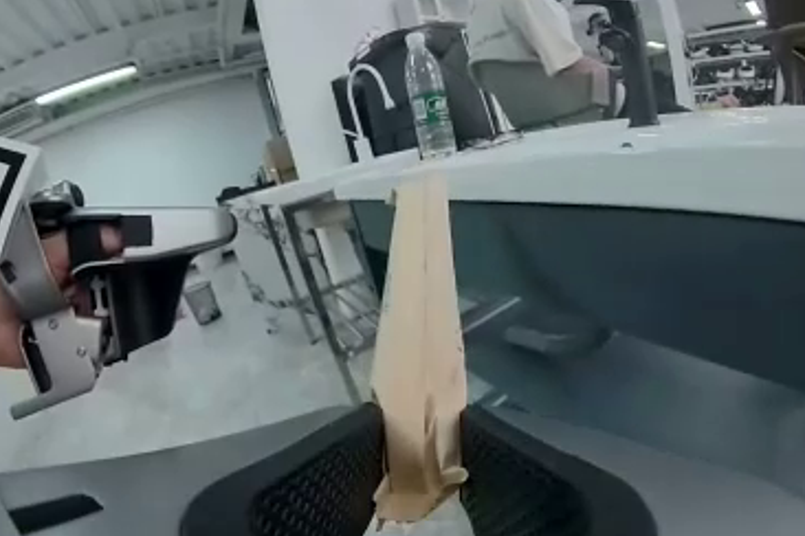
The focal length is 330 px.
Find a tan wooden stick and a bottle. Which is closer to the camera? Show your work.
Tan wooden stick: pixel (416, 374), depth ≈ 10.8 cm
Bottle: pixel (423, 69), depth ≈ 52.6 cm
Depths: 10.8 < 52.6
Closer: tan wooden stick
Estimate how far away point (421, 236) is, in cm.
14.4
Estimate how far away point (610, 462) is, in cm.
6.3
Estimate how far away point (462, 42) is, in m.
1.372
